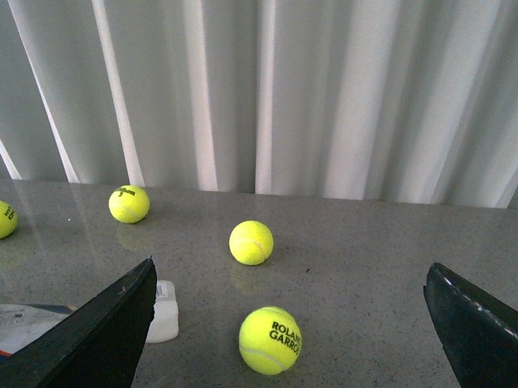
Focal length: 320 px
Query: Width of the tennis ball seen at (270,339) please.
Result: 0.066 meters
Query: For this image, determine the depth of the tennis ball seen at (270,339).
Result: 0.329 meters
